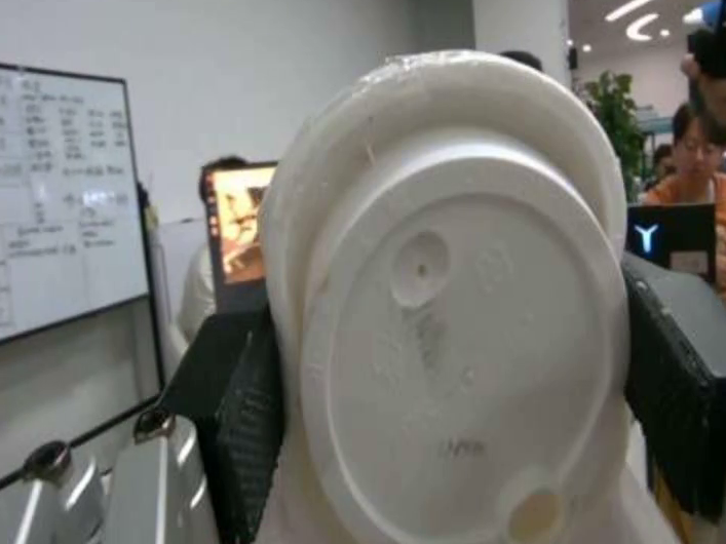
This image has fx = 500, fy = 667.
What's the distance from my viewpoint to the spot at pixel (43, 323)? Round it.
Roughly 93 in.
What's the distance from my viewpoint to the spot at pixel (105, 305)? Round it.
Roughly 106 in.
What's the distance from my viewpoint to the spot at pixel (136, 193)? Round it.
Roughly 113 in.
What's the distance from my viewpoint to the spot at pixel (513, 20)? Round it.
Roughly 207 in.
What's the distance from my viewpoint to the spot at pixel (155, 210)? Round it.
Roughly 119 in.
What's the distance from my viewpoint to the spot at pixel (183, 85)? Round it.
Roughly 134 in.
